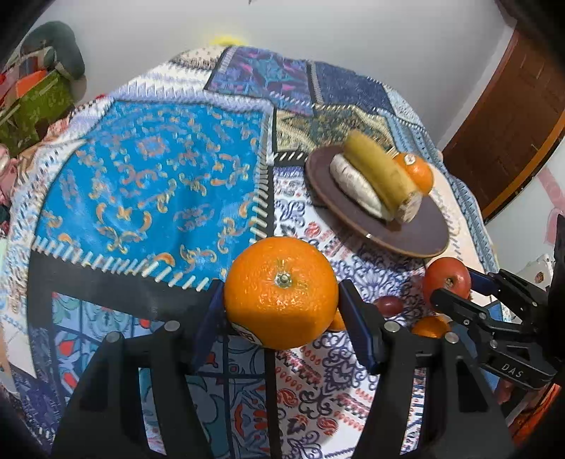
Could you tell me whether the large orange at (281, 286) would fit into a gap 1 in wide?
no

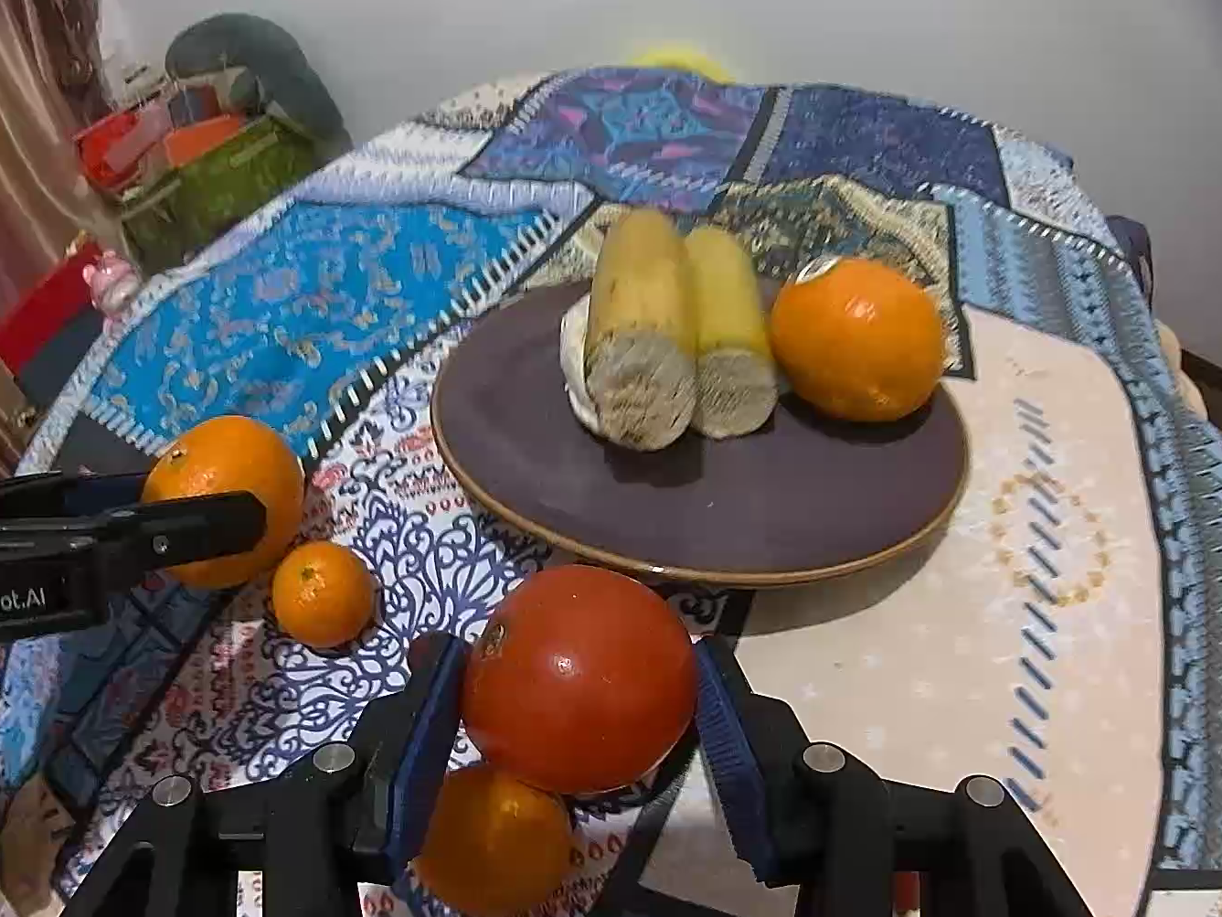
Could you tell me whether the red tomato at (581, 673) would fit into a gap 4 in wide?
yes

